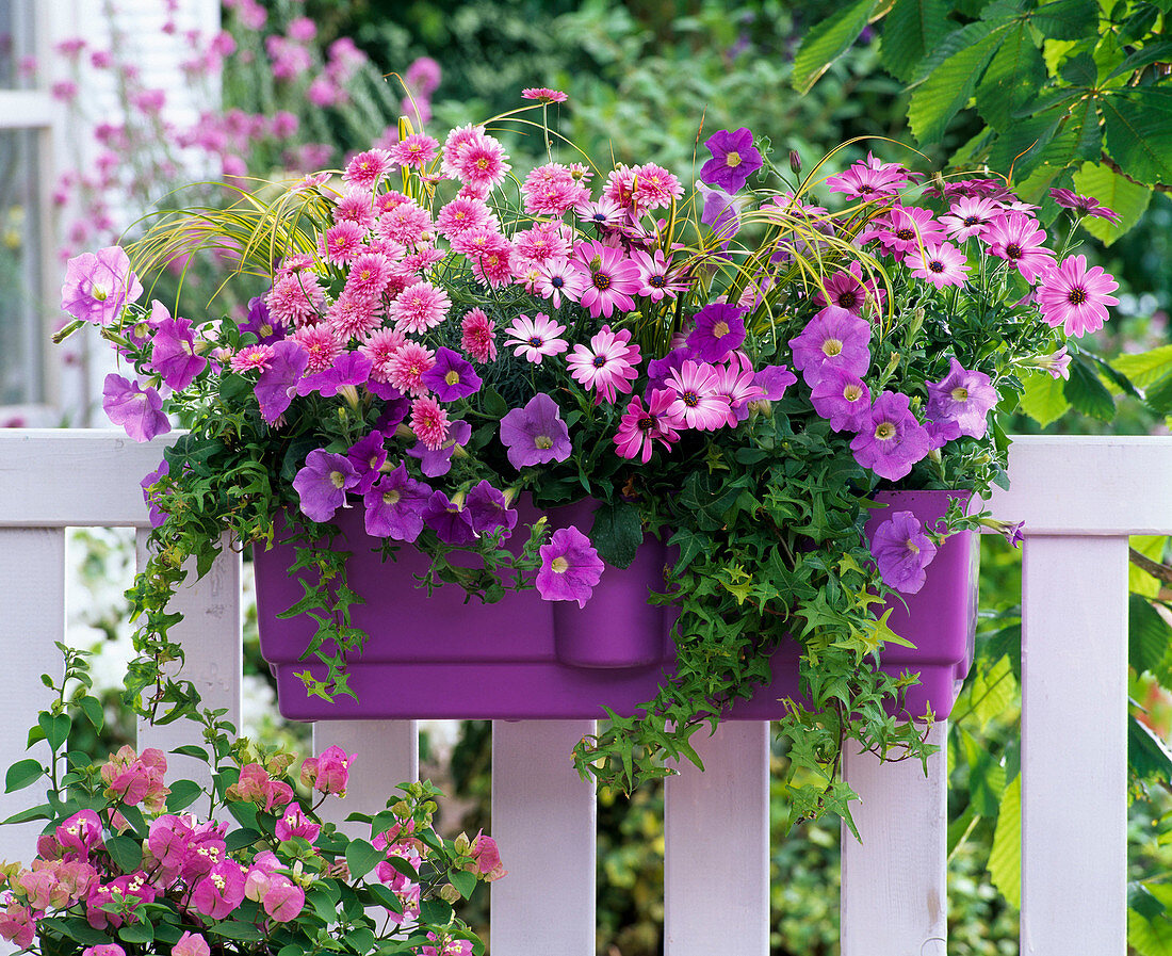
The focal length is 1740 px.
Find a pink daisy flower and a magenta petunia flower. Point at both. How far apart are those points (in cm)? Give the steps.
Pink daisy flower: at (1076, 295), depth ≈ 119.9 cm
Magenta petunia flower: at (890, 438), depth ≈ 115.4 cm
Difference in the image plane ≈ 16.8 cm
Depth difference = 119.9 - 115.4 = 4.5 cm
Distance = √(difference in the image plane² + depth difference²) = √(16.8² + 4.5²) = 17.4 cm
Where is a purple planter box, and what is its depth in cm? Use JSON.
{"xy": [571, 638], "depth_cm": 122.5}
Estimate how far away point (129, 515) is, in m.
1.365
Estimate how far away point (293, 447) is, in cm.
120.1
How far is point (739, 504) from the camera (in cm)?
117.0
